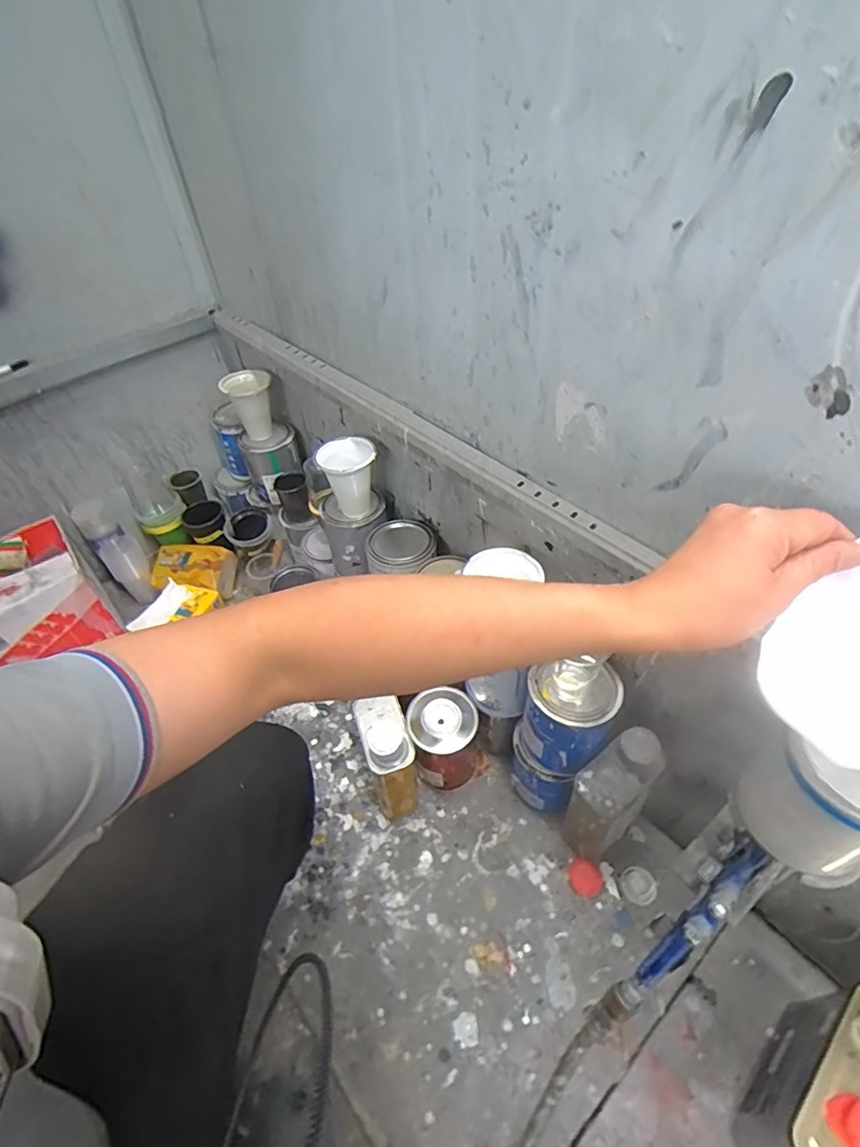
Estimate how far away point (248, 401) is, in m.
0.999
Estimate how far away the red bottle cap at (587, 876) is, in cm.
73.7
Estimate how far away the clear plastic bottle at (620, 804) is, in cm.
70.8
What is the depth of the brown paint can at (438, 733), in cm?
81.2
